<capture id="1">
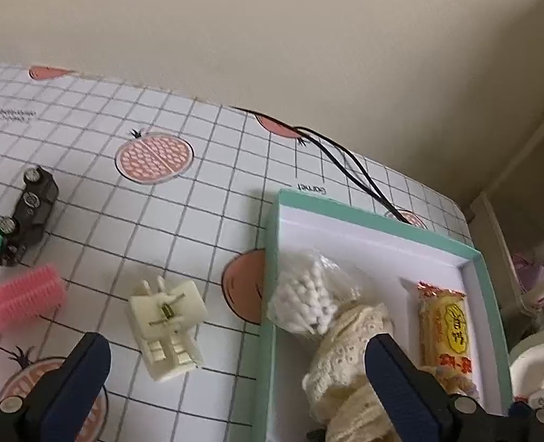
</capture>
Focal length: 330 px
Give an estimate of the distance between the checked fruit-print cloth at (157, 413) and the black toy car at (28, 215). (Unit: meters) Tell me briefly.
Roughly 0.142 m.
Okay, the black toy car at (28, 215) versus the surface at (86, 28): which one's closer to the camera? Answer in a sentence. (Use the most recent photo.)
The black toy car at (28, 215) is closer to the camera.
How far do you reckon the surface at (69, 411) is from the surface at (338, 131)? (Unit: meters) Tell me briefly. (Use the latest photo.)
~0.436 m
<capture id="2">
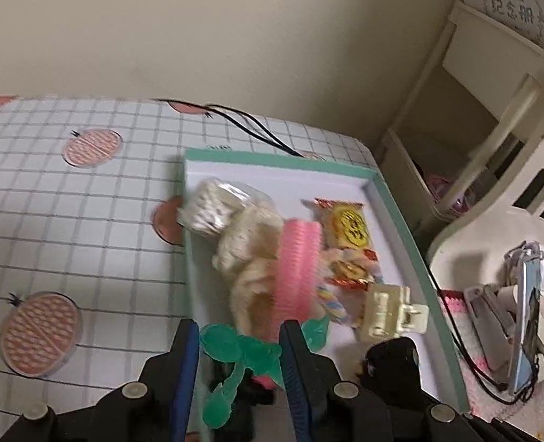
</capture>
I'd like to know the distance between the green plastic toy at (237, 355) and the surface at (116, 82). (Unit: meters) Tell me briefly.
0.472 m or so.
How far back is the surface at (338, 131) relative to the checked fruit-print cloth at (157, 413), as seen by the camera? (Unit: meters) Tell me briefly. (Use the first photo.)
0.289 m farther.
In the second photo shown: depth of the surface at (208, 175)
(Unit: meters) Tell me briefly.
Somewhere near 0.330 m.
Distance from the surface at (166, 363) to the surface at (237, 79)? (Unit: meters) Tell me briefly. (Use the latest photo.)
Straight line: 0.470 m.
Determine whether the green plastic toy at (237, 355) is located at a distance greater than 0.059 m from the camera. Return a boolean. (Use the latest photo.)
True
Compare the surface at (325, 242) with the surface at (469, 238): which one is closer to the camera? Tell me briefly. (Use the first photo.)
Closer: the surface at (325, 242)
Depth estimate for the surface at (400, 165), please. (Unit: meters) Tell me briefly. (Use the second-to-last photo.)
Depth: 0.463 m.
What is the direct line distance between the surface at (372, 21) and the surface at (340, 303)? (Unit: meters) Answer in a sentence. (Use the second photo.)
They're about 0.412 m apart.
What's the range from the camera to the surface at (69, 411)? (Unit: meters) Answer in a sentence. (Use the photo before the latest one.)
It's 0.065 m away.
